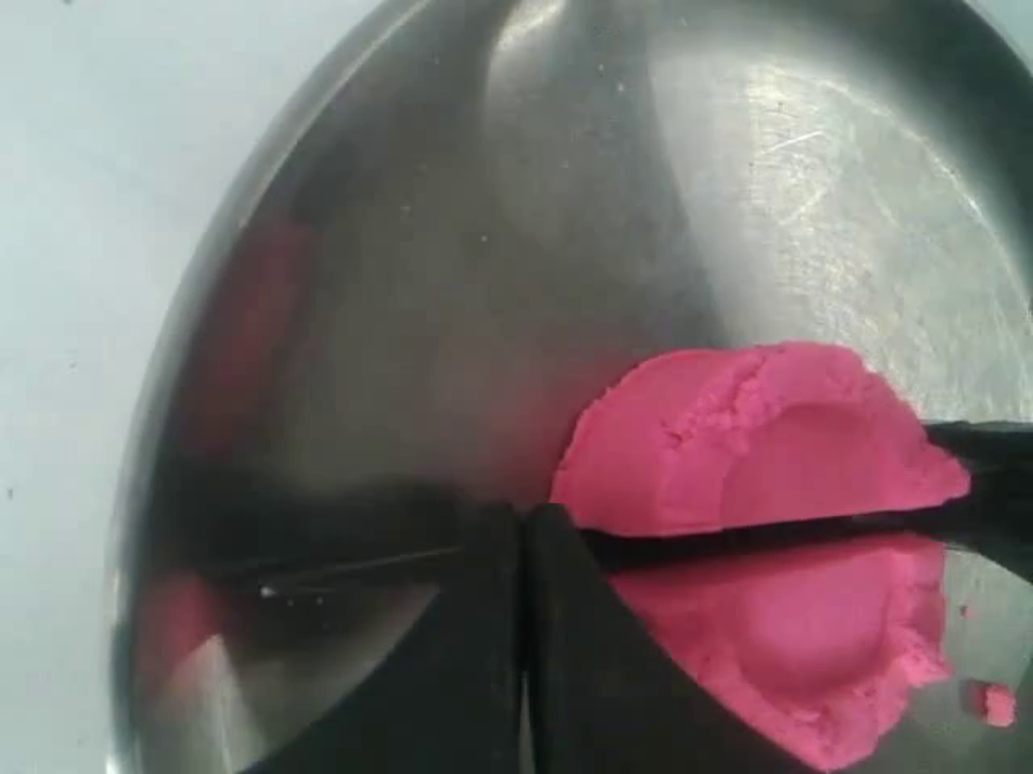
> How wide is the pink dough at 712,439 where the fingers would close on it? Tell me briefly.
The physical width of the pink dough at 712,439 comes out to 2.8 centimetres.
> Before I go further, how long is the pink dough at 712,439? Tell me briefly.
The longest measurement of the pink dough at 712,439 is around 6.2 centimetres.
